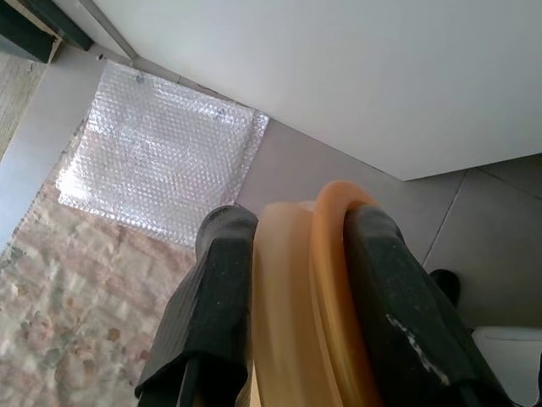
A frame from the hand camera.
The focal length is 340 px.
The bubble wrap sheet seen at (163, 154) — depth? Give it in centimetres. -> About 63.2 cm.
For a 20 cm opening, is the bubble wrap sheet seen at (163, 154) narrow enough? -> no
